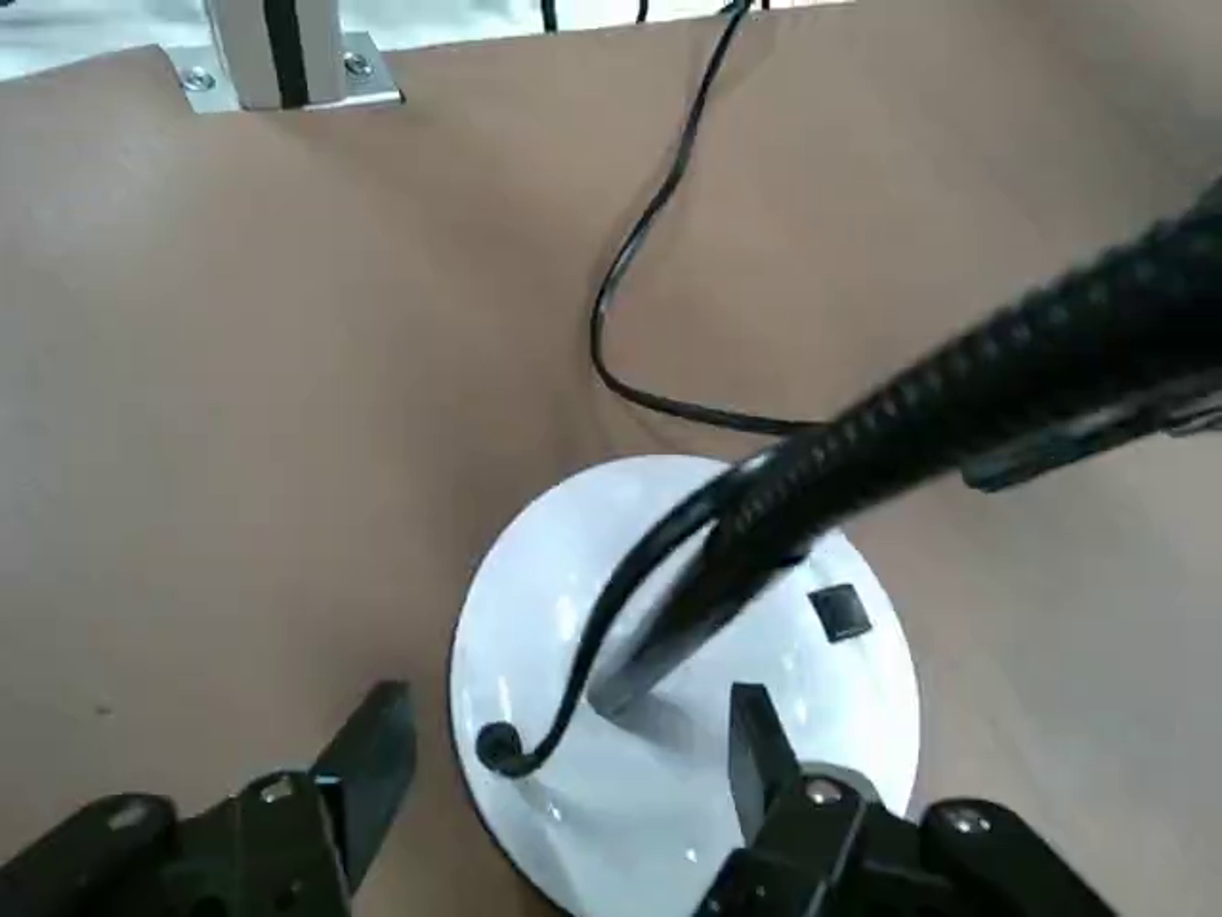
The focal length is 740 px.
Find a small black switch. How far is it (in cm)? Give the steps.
Location: (837, 614)
Opposite edges: (828, 586), (852, 636)
Span in pixels = √((852 − 828)² + (636 − 586)²) = 55 px
Physical span ≈ 1.7 cm
Distance = focal length × physical span ÷ span in pixels = 740 × 1.7 ÷ 55 = 22.9 cm
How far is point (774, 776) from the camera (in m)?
0.110
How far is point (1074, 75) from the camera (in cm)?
44.5
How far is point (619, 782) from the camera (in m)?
0.195
